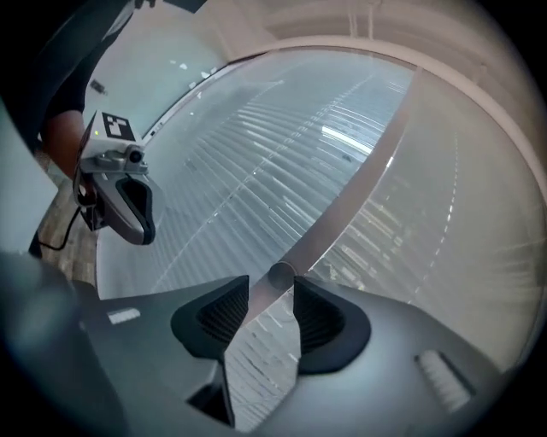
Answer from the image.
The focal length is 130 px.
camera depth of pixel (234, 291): 8 centimetres
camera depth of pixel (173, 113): 54 centimetres
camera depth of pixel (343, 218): 15 centimetres
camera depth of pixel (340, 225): 15 centimetres
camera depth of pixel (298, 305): 8 centimetres
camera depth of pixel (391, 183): 15 centimetres
